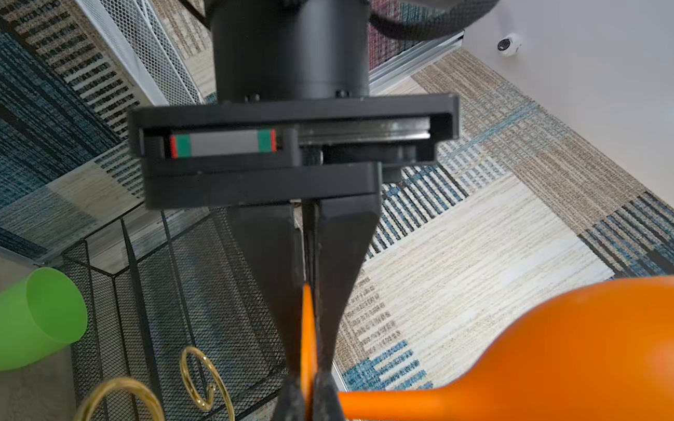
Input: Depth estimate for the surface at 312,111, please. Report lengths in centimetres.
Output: 10 cm
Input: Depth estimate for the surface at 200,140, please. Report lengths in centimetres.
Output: 9 cm
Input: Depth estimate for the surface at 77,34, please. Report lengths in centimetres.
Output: 41 cm
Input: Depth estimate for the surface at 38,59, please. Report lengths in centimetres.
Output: 41 cm
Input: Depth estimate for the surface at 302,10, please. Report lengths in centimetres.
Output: 10 cm
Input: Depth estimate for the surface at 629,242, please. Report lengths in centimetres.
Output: 56 cm
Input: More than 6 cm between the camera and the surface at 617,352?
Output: Yes
